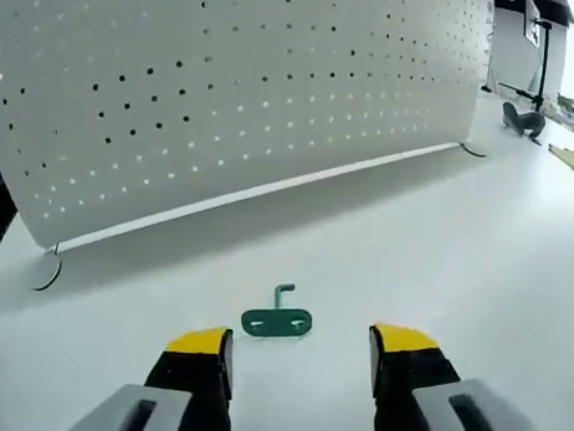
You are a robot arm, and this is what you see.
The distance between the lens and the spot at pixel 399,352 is 7.0 centimeters.
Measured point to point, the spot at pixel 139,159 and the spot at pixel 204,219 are 9.1 centimeters apart.
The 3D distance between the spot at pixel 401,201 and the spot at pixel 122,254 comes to 30.3 centimeters.
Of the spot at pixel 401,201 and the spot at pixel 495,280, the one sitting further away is the spot at pixel 401,201.
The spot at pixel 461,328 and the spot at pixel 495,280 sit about 7.1 centimeters from each other.
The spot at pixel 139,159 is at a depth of 21.5 centimeters.
